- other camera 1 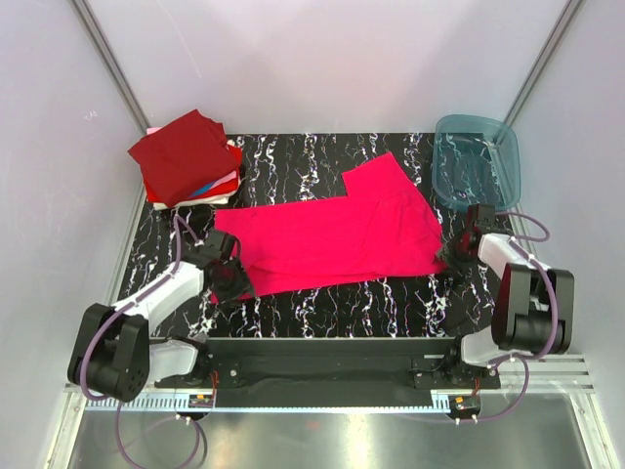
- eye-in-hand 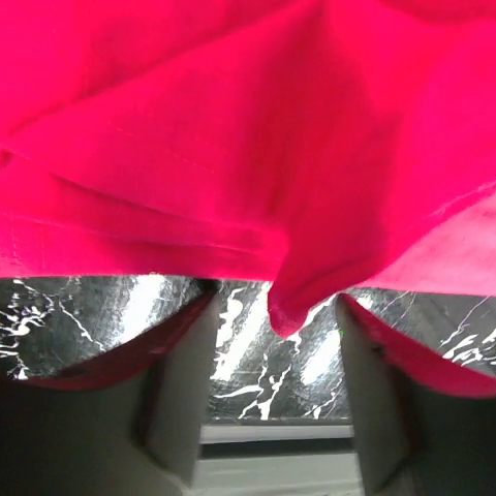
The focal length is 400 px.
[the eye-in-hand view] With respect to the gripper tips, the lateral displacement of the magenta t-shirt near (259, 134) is 0.4 cm to the left.
